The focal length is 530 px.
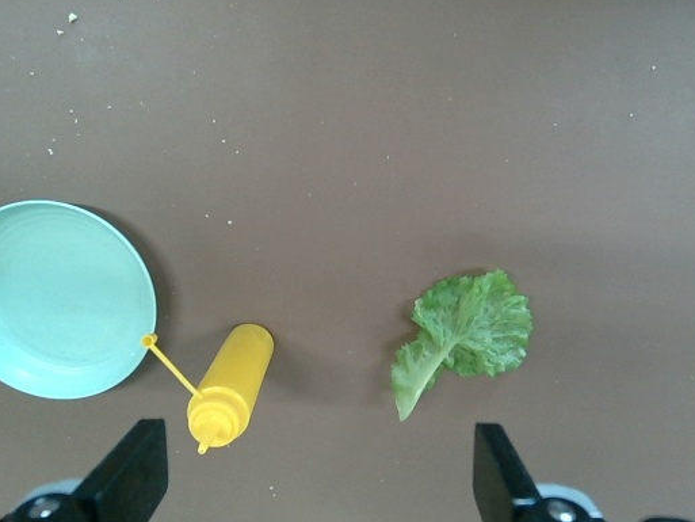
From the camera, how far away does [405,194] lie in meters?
0.498

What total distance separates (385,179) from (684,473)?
46.2 centimetres

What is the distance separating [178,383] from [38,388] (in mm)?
134

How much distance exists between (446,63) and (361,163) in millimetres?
119

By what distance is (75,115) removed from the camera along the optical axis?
0.484m

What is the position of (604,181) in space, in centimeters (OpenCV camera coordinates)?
(24.7, -7.7, 49.3)

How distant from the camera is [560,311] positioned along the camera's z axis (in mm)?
525

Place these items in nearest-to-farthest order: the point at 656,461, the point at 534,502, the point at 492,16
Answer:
1. the point at 534,502
2. the point at 492,16
3. the point at 656,461

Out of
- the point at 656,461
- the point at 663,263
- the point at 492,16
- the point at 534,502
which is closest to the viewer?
the point at 534,502

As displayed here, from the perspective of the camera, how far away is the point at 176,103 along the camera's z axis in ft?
1.576

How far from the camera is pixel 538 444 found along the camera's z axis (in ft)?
1.843

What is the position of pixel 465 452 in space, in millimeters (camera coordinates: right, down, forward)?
(127, 205, 565)

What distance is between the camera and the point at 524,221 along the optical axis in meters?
0.503

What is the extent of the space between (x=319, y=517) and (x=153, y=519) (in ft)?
0.601

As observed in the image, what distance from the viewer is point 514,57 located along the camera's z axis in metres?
0.467

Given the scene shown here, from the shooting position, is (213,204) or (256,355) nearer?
(256,355)

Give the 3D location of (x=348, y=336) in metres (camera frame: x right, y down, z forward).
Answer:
(0.002, 0.076, 0.535)

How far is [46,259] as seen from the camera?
0.513 m

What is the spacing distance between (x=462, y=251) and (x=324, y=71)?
0.215m

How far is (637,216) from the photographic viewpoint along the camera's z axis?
0.501 metres

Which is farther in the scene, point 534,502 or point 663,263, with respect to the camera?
point 663,263

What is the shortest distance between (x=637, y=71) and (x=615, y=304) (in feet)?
0.740

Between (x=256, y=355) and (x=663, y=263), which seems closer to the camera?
(x=256, y=355)
